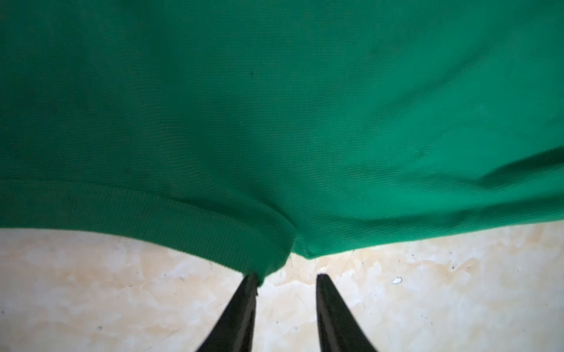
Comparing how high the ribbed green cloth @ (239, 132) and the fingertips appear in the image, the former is higher.
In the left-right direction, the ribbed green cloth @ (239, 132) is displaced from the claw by 28 mm left.
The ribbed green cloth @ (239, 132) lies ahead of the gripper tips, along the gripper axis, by 63 mm.
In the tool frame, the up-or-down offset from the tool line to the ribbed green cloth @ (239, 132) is 53 mm up.
